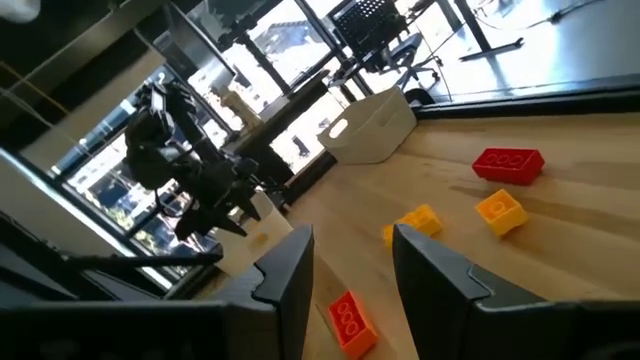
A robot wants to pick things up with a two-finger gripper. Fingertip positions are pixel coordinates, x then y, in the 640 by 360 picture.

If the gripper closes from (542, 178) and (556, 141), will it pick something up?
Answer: No

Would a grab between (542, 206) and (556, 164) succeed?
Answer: No

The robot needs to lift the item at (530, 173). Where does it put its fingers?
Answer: [[497, 193], [544, 149]]

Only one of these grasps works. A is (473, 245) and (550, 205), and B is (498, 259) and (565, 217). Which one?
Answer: A

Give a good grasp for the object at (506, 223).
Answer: [[478, 233], [530, 203]]

